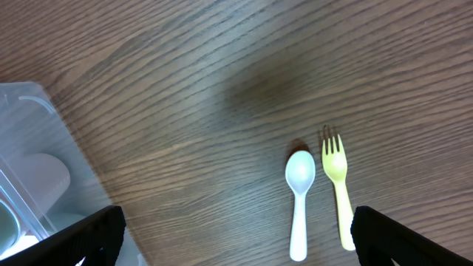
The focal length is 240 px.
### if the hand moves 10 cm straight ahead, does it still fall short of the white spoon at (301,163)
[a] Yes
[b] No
[a] Yes

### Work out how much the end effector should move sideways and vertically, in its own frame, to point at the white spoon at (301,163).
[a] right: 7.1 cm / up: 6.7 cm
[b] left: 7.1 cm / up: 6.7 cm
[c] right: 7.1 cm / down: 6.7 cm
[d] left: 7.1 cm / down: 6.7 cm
[c] right: 7.1 cm / down: 6.7 cm

